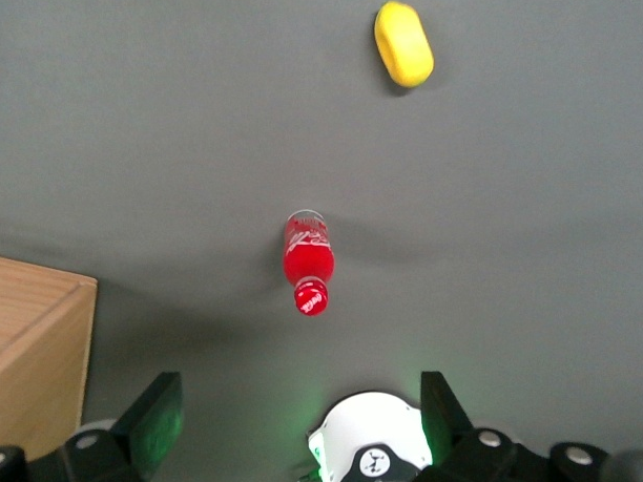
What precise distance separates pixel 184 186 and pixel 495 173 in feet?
1.250

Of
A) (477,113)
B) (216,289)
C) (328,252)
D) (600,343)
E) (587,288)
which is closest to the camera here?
(328,252)

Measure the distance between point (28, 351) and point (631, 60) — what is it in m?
0.726

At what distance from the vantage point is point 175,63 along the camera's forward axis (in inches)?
16.95

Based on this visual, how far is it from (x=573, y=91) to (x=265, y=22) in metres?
0.367

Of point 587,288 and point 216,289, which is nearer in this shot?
point 216,289

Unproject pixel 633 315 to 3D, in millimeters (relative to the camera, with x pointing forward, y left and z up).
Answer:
(602, -469, -112)

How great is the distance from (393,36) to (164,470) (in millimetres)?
686

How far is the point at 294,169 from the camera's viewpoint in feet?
1.578

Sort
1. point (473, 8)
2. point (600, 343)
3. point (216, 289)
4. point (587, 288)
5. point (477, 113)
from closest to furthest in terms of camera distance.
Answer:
1. point (473, 8)
2. point (477, 113)
3. point (216, 289)
4. point (587, 288)
5. point (600, 343)

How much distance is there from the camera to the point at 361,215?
20.03 inches

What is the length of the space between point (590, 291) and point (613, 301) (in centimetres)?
4.5

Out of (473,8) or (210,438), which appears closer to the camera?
(473,8)

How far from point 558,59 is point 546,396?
1.648 ft

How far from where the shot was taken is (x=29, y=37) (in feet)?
1.347

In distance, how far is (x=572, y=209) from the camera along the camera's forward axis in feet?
1.744

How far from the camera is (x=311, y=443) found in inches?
23.44

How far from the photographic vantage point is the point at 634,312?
23.61 inches

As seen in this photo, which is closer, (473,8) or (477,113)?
(473,8)

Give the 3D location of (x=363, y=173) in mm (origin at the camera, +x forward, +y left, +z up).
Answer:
(490, -50, 82)

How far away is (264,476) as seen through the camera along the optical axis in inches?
25.58

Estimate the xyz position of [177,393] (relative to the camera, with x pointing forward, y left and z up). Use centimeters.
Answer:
(15.3, 5.5, -5.8)

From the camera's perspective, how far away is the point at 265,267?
52.2 cm
